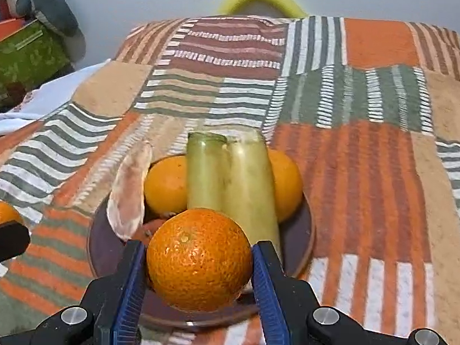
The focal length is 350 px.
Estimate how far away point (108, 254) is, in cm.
28.4
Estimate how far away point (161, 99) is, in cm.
49.2
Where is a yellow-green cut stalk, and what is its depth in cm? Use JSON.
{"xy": [248, 194], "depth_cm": 22.6}
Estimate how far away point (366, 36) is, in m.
0.47
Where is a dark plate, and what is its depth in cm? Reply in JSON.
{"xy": [297, 232], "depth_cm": 27.0}
